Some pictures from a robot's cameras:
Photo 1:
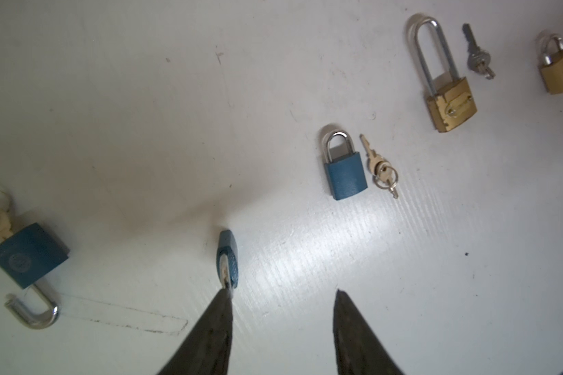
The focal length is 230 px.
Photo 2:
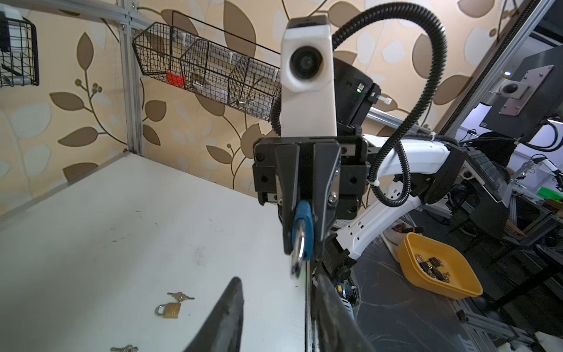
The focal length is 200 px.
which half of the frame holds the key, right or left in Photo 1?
Right

